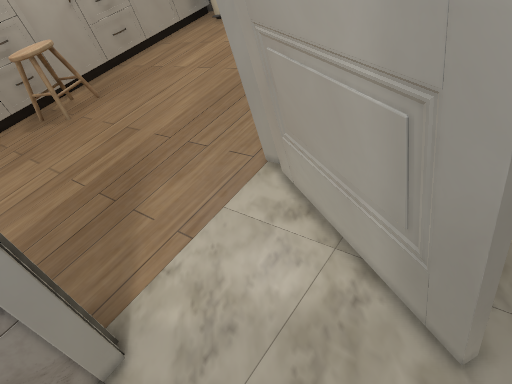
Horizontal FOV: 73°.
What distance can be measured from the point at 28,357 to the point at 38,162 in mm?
1575

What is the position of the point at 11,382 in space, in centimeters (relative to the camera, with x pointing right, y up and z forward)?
(-49.2, -38.4, 70.1)

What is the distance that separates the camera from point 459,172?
43.8cm

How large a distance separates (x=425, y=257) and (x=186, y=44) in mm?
2937

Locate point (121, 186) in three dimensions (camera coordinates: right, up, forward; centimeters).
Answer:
(-59.5, 2.4, 154.0)

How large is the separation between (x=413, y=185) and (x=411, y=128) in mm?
105

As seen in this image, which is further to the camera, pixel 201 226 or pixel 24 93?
pixel 24 93

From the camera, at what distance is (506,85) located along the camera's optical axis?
0.328 meters

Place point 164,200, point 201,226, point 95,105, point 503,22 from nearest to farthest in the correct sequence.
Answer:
point 503,22 < point 201,226 < point 164,200 < point 95,105

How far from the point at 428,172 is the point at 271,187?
775mm

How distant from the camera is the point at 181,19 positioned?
11.309 ft

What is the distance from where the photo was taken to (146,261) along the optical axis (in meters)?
1.141

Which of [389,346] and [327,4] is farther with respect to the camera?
[389,346]

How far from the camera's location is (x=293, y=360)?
77.6 cm

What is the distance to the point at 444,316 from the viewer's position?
2.123ft

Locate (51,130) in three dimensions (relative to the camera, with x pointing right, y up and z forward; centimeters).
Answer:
(-136.9, 41.2, 233.0)

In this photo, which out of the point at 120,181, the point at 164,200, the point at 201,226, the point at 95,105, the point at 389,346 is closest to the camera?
the point at 389,346

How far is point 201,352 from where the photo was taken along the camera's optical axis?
33.47 inches

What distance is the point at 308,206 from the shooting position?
112.8 cm

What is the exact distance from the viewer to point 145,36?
3207 millimetres

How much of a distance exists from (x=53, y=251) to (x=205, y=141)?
77.3 centimetres

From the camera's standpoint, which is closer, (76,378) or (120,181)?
(76,378)

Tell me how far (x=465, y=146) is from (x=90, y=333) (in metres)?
0.828
